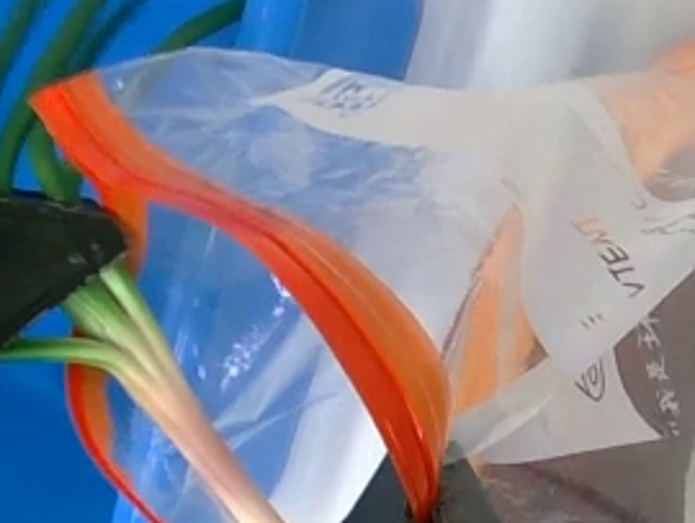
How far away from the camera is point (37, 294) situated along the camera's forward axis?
255mm

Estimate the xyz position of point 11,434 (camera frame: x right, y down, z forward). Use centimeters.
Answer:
(-16.3, 8.0, 49.2)

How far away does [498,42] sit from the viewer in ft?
1.343

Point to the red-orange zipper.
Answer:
(343, 302)

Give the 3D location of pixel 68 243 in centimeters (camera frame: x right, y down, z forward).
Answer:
(-6.9, -0.6, 25.6)

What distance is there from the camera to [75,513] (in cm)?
43.2

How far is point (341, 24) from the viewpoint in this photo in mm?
364

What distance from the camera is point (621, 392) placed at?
36.6cm

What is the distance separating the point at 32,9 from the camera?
54.2cm

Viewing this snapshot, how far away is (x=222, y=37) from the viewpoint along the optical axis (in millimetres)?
479

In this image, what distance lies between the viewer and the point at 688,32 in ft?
1.212
